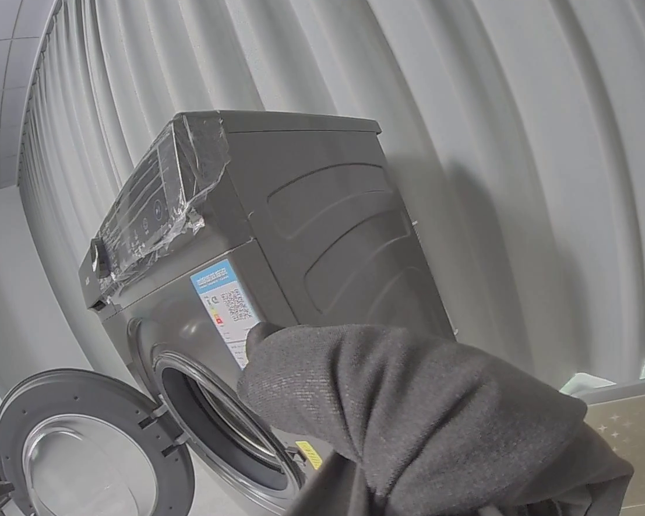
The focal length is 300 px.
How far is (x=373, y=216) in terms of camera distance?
442 mm

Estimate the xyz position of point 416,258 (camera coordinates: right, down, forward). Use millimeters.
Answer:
(166, 0, 524)

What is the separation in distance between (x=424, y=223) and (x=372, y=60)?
412 mm

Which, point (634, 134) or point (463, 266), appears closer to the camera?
point (634, 134)

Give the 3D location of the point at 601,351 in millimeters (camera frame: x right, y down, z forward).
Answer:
(711, 250, 558)

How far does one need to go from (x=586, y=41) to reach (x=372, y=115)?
496mm

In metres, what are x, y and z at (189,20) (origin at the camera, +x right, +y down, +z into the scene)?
(-0.484, -0.783, 0.846)

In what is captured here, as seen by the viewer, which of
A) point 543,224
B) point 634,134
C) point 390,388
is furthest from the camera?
point 543,224

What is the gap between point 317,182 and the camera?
35.7 cm

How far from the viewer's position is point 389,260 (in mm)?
444

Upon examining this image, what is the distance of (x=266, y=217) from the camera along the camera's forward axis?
281mm

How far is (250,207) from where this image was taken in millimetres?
269

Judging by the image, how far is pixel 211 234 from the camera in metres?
0.25

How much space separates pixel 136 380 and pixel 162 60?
41.48 inches

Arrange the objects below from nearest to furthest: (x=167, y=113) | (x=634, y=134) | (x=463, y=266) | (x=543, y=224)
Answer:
1. (x=634, y=134)
2. (x=543, y=224)
3. (x=463, y=266)
4. (x=167, y=113)

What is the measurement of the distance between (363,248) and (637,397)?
44.5 centimetres

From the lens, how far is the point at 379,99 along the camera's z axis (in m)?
0.65

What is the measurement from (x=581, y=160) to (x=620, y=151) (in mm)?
88

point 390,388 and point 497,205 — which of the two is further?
point 497,205

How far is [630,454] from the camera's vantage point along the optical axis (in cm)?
24.3

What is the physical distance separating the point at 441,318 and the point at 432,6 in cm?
66.3

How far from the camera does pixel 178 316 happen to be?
339mm

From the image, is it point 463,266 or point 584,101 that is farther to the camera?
point 463,266
